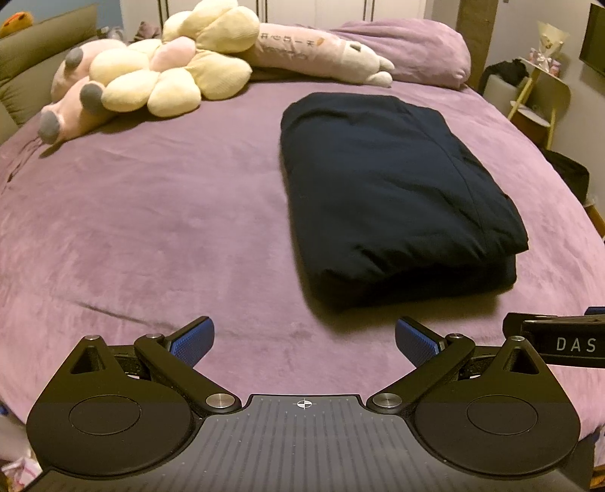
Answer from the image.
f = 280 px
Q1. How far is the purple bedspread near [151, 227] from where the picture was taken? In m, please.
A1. It's roughly 0.354 m from the lens.

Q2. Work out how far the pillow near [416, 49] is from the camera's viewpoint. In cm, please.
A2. Looks like 72.2 cm.

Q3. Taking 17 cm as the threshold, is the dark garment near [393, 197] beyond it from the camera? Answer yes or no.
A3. yes

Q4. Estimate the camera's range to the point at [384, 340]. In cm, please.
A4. About 26.2 cm from the camera.

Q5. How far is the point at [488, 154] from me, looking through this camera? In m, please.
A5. That's 0.500 m.

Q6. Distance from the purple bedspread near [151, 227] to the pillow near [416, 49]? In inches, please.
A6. Around 37.1 in.

